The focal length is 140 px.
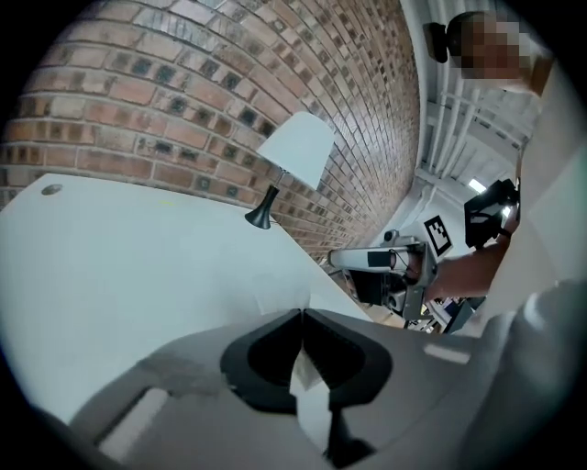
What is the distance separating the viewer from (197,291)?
16.5 cm

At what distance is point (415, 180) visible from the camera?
7.220 feet

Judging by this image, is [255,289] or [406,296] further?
[255,289]

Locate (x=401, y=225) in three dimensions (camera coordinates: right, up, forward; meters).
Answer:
(2.286, 0.329, 2.659)

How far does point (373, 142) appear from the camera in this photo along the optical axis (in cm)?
75.2

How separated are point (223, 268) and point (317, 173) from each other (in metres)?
0.340

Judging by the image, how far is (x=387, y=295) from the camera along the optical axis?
0.188 metres

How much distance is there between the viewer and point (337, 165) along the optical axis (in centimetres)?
69.8

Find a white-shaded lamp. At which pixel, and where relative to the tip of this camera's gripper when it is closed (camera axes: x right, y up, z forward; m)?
[293, 157], offset (-0.018, 0.259, 0.205)

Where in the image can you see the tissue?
(289, 305)

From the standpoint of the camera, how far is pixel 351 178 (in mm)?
866

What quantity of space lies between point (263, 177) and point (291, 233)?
0.399 metres

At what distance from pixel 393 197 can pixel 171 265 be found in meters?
2.543

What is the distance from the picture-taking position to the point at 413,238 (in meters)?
0.167

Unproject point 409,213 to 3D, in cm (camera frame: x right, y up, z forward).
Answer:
(244.9, 58.9, 254.9)

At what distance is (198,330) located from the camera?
0.126 m

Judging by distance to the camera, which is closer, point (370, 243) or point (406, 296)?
point (406, 296)

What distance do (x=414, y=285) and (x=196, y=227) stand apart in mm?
411

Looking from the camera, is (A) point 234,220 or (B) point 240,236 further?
(A) point 234,220
